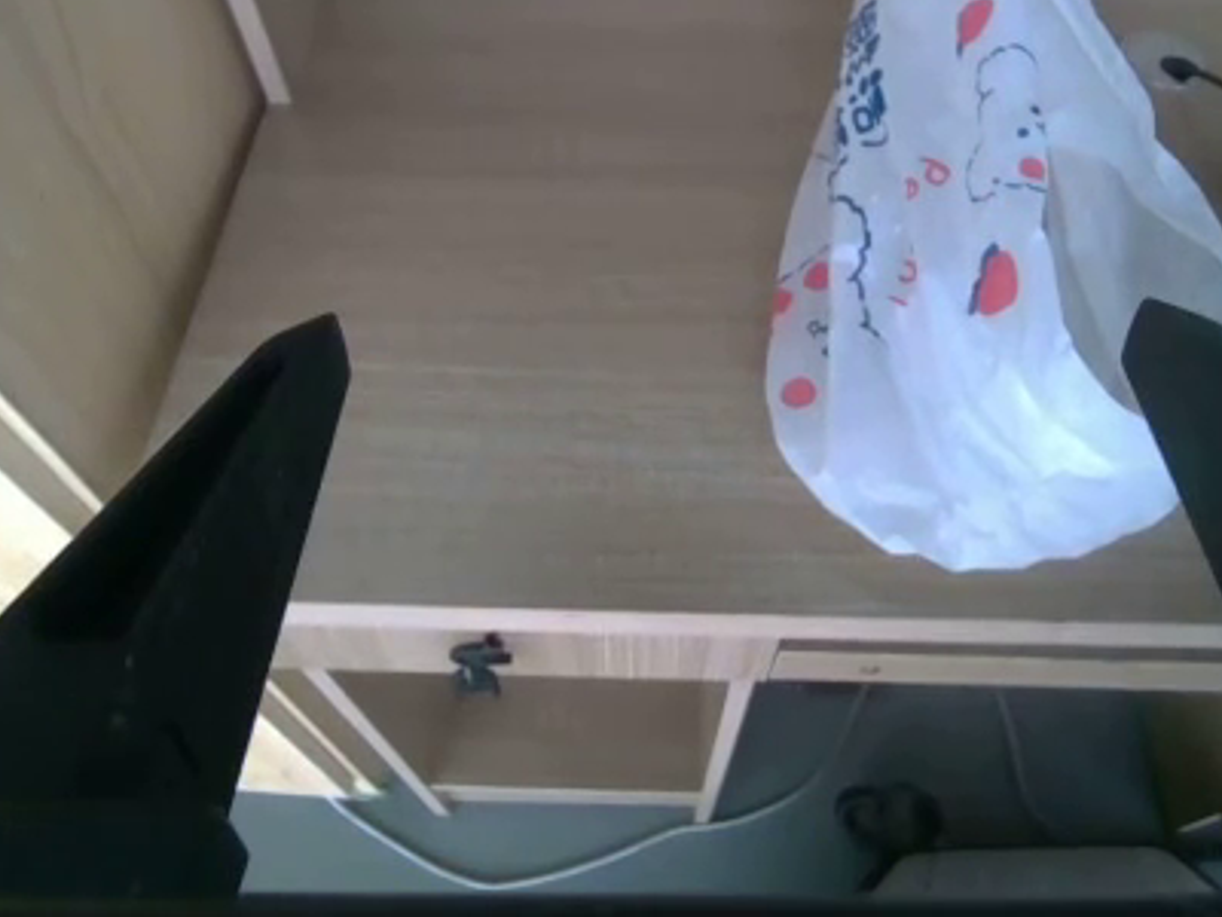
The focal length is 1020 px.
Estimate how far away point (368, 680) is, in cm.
75.3
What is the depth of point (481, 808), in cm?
107.1
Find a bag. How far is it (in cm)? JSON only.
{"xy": [1000, 215], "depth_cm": 40.9}
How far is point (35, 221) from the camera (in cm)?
44.1
